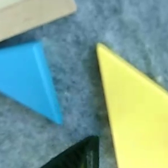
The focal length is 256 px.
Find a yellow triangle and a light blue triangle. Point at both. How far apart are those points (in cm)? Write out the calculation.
Yellow triangle: at (160, 123), depth ≈ 10.4 cm
Light blue triangle: at (17, 75), depth ≈ 9.5 cm
Gap in the image plane ≈ 5.8 cm
Depth gap = 10.4 - 9.5 = 0.9 cm
Total distance = √(gap in the image plane² + depth gap²) = √(5.8² + 0.9²) = 5.9 cm
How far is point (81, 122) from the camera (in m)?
0.11
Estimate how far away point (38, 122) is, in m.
0.11
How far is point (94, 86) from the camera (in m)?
0.11
